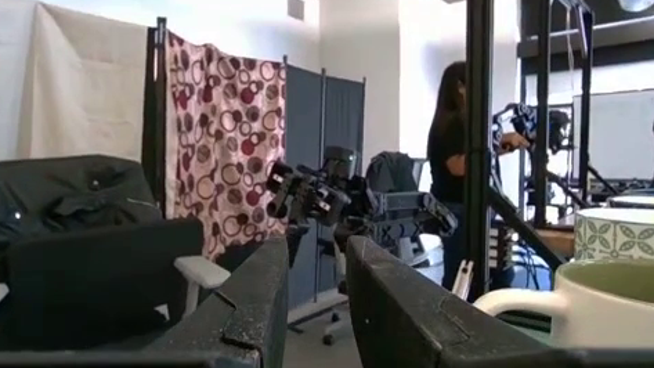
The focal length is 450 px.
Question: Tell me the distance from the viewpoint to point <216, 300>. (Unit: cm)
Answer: Roughly 7.1 cm

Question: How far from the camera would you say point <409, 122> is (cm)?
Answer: Roughly 500.2 cm

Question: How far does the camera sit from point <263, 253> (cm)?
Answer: Roughly 9.3 cm

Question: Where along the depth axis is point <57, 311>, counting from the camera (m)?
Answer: Roughly 1.163 m

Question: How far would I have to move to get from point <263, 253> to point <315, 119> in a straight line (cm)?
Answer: Roughly 324.9 cm

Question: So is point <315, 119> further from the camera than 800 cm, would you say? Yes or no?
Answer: No

